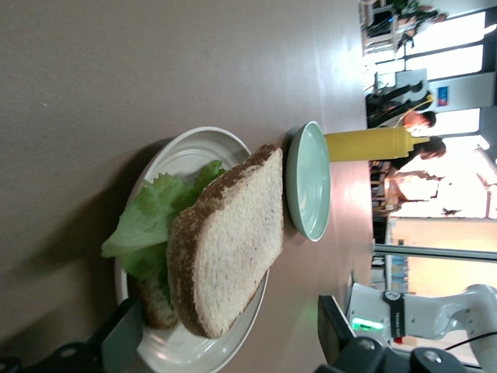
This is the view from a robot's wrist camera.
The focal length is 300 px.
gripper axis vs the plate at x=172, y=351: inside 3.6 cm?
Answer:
no
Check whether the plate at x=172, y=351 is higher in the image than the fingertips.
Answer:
no
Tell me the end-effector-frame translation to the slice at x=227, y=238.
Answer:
0.5 cm to the left / 2.8 cm up / 3.1 cm forward
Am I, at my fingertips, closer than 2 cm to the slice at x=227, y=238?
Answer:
no
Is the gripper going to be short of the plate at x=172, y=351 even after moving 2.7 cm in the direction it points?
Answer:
yes
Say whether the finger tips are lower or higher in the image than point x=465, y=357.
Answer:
higher
